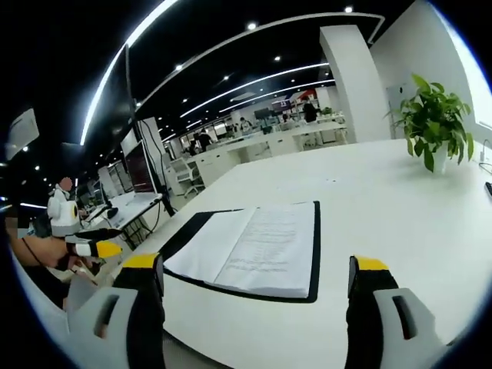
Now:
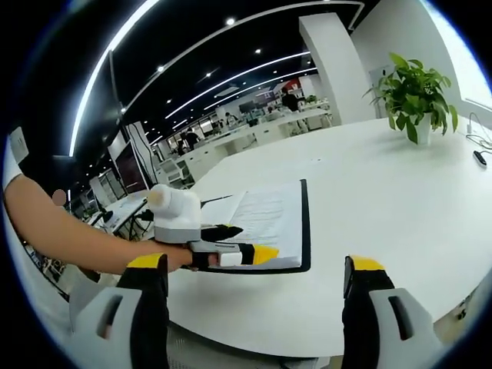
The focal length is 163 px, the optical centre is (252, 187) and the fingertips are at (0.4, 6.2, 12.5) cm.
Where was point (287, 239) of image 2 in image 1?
[296, 266]
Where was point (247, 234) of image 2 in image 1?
[256, 257]
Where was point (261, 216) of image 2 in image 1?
[272, 238]
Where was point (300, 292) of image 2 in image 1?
[304, 322]
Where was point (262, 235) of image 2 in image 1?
[271, 260]
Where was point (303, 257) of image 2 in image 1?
[310, 288]
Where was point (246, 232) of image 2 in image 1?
[254, 254]
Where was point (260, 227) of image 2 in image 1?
[269, 250]
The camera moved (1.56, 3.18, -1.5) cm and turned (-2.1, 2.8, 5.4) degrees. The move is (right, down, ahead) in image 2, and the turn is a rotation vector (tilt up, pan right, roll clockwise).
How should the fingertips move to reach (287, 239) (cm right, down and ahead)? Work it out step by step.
In image 1: (296, 266)
Lens distortion: too large to triangulate
Depth ≈ 28.9 cm
Right of the camera ≈ 6.5 cm
Down from the camera ≈ 9.6 cm
Offset = (right, down, depth) − fingertips = (6.5, 9.6, 28.9) − (0.4, 6.2, 12.5) = (6.1, 3.4, 16.4) cm
Between the fingers? no
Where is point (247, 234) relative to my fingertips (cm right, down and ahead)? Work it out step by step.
In image 1: (256, 257)
Lens distortion: too large to triangulate
Depth ≈ 34.7 cm
Right of the camera ≈ -1.0 cm
Down from the camera ≈ 10.3 cm
Offset = (right, down, depth) − fingertips = (-1.0, 10.3, 34.7) − (0.4, 6.2, 12.5) = (-1.4, 4.1, 22.2) cm
Between the fingers? no
